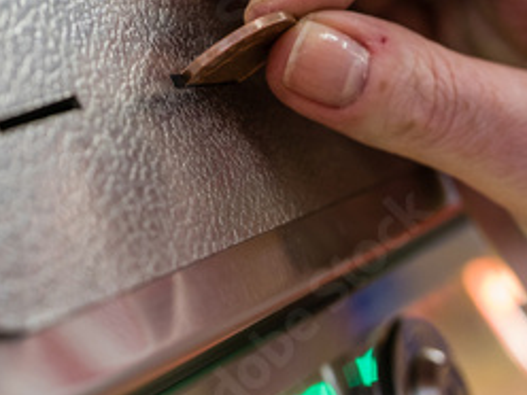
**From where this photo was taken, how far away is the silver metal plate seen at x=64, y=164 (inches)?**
8.9 in.

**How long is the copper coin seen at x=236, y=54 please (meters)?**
0.026 m.

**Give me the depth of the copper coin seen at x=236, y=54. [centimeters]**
24.9 cm.

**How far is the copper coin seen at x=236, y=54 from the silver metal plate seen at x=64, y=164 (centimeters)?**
4.2 cm.

